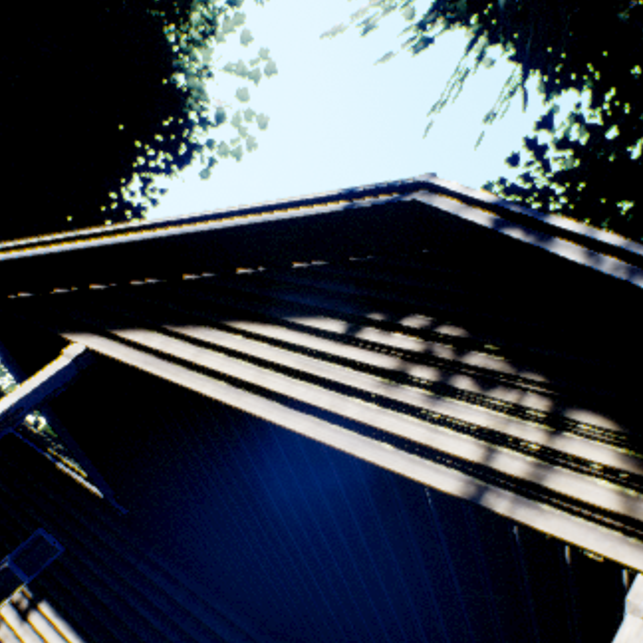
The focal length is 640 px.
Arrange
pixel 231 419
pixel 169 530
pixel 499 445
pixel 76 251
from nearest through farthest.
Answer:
pixel 499 445 → pixel 231 419 → pixel 76 251 → pixel 169 530

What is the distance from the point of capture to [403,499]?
11.4 ft

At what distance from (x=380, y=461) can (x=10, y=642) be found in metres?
9.07

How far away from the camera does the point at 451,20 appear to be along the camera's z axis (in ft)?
25.9

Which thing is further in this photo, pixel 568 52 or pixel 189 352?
pixel 568 52

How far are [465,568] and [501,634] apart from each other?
1.96 feet

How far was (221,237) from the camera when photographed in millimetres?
5801

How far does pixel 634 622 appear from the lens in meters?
2.40

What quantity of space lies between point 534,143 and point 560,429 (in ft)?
18.6

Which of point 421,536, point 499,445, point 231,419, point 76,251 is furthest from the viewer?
point 76,251

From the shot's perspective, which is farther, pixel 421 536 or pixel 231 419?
pixel 231 419

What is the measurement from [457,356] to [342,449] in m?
1.00

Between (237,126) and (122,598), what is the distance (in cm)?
2767

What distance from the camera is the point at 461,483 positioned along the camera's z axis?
3213 mm

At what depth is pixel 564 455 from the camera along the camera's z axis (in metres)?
3.17

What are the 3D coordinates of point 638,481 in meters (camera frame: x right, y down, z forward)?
(1.47, 0.75, 2.92)

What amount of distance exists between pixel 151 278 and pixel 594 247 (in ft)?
14.5

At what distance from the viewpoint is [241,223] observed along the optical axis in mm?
5664

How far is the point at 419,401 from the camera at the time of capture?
3826 mm

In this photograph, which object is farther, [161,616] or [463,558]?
[161,616]

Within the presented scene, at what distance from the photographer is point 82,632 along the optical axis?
932 cm

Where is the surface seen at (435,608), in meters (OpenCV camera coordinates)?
(0.77, 1.94, 4.12)

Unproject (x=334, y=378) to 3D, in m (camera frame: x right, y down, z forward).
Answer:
(0.09, 0.40, 4.28)
